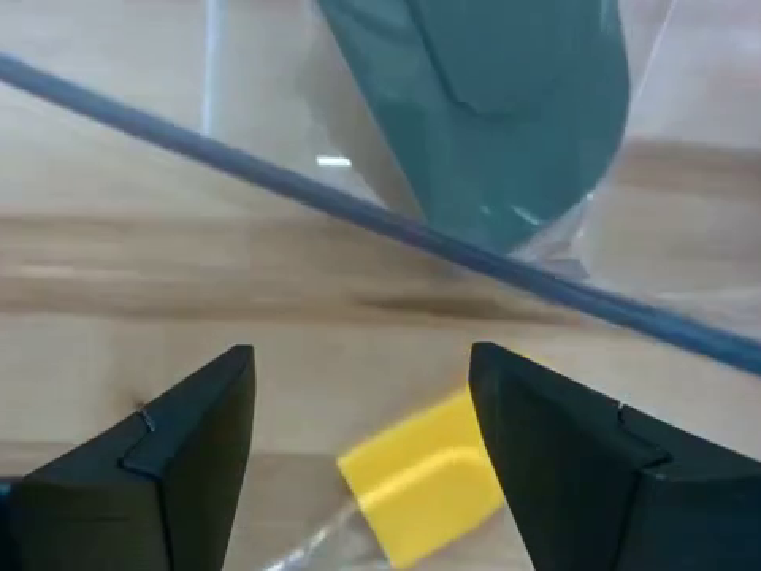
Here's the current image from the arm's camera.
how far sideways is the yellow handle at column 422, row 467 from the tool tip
right: 15 mm
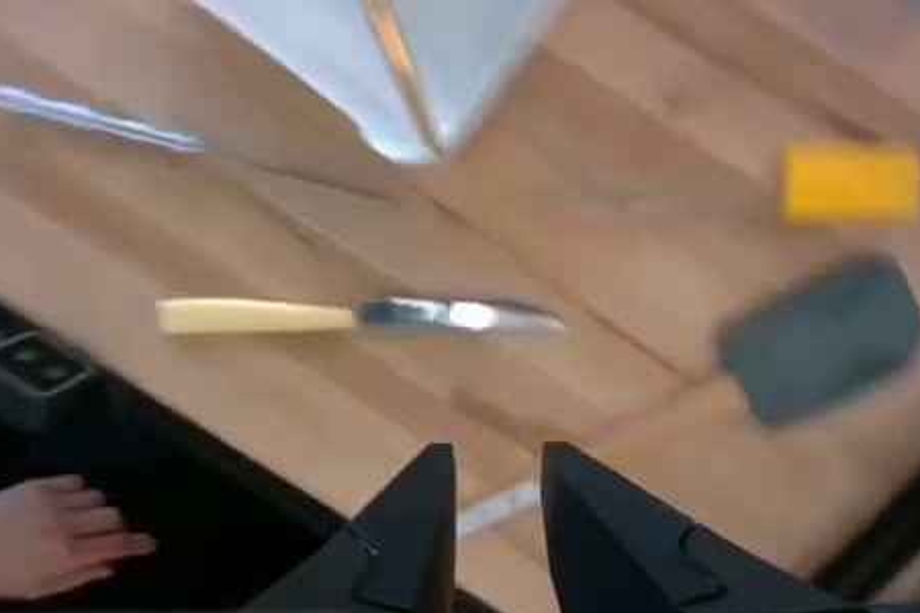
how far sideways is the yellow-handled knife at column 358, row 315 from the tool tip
left: 58 mm
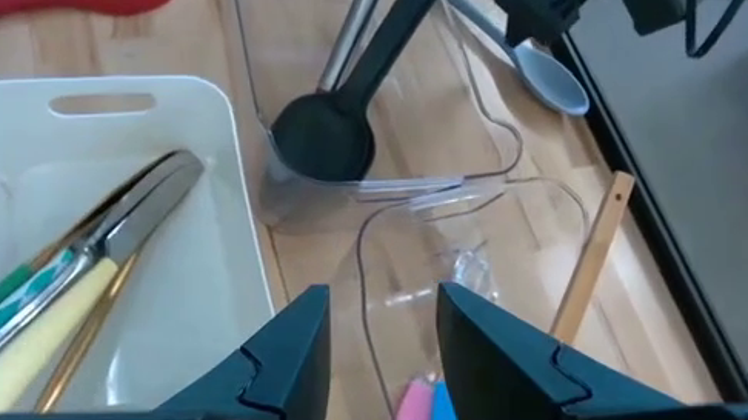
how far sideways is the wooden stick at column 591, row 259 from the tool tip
right: 148 mm
